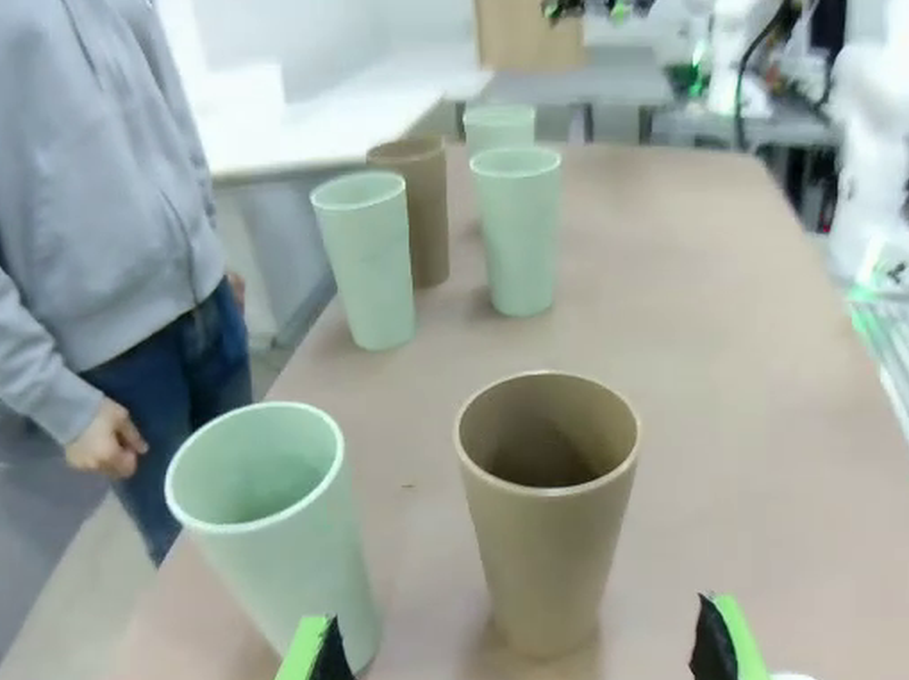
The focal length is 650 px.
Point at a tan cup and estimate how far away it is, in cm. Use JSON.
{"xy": [549, 505], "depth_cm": 26.8}
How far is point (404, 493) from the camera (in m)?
0.497
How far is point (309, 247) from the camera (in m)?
2.529
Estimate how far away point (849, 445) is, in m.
0.483
